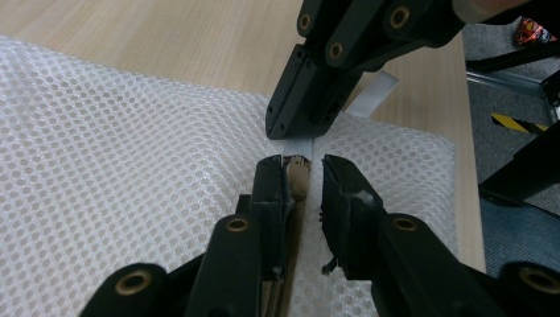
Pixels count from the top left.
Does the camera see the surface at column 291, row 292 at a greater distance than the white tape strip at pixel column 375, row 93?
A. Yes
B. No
B

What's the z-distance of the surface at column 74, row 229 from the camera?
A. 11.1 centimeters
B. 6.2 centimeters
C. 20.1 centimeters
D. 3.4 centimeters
A

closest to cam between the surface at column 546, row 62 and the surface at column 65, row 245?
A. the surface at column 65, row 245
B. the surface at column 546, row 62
A

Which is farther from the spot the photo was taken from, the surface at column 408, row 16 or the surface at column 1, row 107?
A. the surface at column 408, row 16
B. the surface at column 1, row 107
B

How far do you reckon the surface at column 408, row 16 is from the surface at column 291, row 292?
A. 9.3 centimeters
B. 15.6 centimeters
A

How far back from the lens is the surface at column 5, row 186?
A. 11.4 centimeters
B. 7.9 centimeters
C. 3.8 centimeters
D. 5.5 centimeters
A

